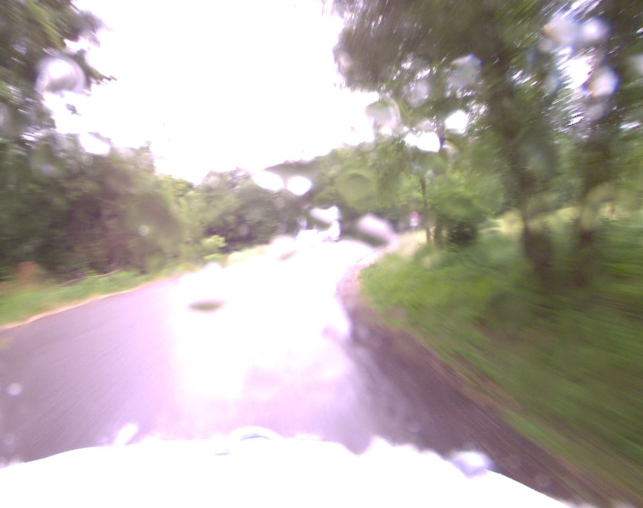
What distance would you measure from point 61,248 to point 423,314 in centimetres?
2155

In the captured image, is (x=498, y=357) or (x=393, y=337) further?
(x=393, y=337)

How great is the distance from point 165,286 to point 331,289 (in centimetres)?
503

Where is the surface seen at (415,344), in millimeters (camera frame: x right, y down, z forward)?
(1356, 1362, 8596)

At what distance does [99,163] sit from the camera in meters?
23.5

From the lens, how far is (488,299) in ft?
30.9

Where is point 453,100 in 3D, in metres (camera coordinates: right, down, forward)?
(2.39, -2.88, 10.64)

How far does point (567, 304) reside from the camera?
782 centimetres

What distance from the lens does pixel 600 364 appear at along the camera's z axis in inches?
241

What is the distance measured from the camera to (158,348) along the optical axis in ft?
23.1

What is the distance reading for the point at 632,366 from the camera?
585cm

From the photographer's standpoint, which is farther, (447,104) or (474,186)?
(474,186)

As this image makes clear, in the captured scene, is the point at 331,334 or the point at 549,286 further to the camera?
the point at 331,334

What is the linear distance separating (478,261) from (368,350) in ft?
20.1

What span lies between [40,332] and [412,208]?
58898 mm

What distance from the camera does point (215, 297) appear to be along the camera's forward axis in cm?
1326

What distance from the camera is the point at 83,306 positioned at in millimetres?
11158

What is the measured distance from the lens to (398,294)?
12933mm

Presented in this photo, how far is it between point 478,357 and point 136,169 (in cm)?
2239

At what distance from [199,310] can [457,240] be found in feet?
26.1

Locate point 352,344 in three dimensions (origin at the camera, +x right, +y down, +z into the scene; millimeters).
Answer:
(388, 1296, 8046)

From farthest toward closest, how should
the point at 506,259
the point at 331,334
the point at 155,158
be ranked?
the point at 155,158, the point at 506,259, the point at 331,334

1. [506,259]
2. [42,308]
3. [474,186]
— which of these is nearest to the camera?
[42,308]
